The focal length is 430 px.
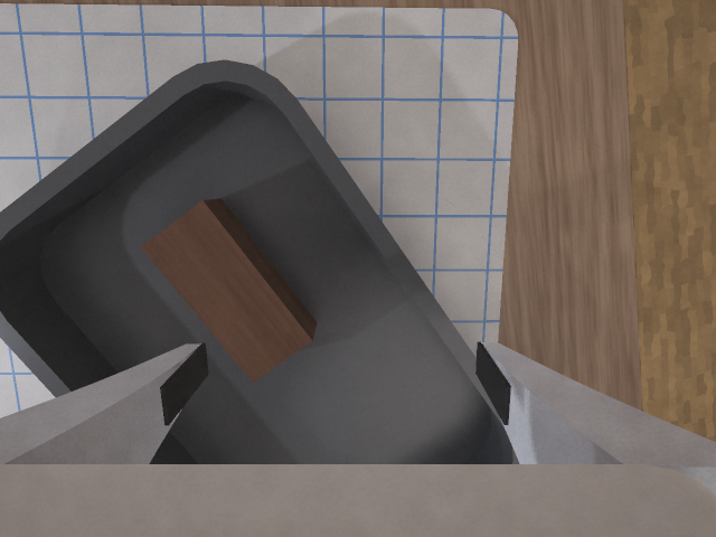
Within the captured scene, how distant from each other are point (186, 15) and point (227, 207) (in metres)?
0.091

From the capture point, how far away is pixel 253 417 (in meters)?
0.238

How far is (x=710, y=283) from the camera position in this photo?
3.811 ft

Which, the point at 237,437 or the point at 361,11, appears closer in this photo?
the point at 361,11

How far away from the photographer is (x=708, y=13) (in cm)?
103.3

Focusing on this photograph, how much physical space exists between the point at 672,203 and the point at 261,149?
4.137 feet

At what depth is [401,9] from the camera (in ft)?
0.666

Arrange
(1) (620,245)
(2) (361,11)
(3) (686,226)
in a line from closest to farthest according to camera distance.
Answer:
(2) (361,11), (1) (620,245), (3) (686,226)

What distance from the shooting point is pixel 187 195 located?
0.703 feet

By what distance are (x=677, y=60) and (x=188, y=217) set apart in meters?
1.311

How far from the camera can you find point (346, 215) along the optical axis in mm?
218

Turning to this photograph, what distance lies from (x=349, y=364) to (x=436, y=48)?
0.543ft

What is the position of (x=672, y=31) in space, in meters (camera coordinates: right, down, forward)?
(0.763, -0.573, 1.039)

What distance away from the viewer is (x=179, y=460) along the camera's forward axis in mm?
231

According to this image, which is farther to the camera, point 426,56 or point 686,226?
point 686,226

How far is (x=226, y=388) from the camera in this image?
234 mm

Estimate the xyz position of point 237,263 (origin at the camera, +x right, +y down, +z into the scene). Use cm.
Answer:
(-5.4, -0.2, 19.3)
